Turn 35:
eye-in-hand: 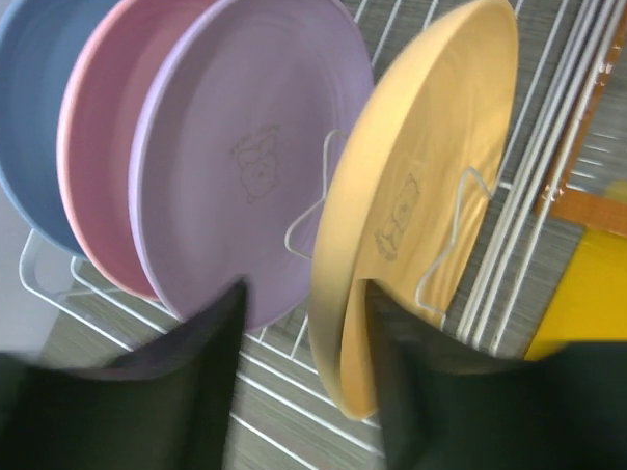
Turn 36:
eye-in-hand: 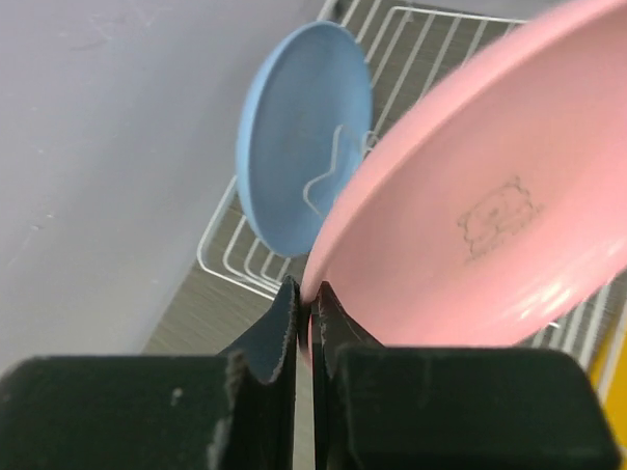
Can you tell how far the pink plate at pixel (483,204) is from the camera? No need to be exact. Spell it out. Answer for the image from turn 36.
Seventeen centimetres
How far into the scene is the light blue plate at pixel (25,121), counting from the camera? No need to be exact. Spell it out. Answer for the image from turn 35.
Twenty-two centimetres
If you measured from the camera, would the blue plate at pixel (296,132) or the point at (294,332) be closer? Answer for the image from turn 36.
The point at (294,332)
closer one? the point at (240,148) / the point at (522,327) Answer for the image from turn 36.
The point at (522,327)
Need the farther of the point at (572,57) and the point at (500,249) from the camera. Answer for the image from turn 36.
The point at (500,249)
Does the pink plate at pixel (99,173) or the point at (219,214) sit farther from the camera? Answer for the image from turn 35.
The point at (219,214)
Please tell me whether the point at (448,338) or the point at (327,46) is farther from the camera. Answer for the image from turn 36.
The point at (327,46)
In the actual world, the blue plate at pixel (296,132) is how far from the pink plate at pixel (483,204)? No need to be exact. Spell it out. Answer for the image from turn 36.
Twenty-one centimetres
